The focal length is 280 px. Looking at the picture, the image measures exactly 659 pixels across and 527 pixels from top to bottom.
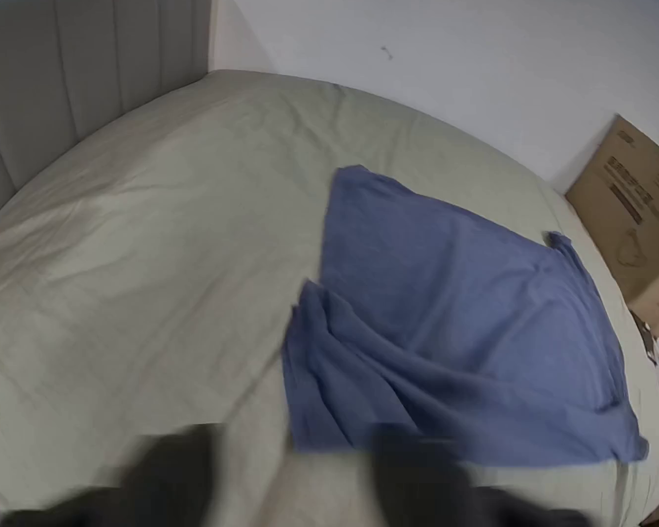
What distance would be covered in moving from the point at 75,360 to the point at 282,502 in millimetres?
193

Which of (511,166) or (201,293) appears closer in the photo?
(201,293)

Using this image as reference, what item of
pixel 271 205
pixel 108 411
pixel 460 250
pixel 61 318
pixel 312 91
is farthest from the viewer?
pixel 312 91

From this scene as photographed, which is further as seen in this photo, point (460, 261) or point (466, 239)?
point (466, 239)

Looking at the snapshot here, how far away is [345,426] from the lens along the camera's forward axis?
0.571 ft

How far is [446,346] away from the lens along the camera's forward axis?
0.824ft

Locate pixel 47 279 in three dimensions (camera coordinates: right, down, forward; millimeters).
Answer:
(-278, 2, 183)

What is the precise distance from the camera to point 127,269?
21.8 cm

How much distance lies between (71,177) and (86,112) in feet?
0.67

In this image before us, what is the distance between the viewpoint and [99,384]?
0.14m

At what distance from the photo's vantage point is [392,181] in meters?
0.42

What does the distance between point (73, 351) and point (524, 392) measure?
430mm

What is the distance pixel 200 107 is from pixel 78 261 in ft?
1.49

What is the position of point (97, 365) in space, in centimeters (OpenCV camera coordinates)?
(-17.7, 7.1, 15.3)

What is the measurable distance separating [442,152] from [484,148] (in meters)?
0.36

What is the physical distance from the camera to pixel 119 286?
0.20 m

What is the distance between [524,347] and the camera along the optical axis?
0.933ft

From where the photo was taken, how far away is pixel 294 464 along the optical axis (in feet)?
0.50

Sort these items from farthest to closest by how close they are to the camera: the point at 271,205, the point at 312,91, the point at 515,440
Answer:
the point at 312,91
the point at 271,205
the point at 515,440

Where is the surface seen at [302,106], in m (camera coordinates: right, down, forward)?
(-0.051, -0.371, 0.599)

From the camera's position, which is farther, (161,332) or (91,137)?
(91,137)

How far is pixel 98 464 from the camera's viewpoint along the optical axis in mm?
108

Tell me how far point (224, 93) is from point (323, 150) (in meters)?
0.38
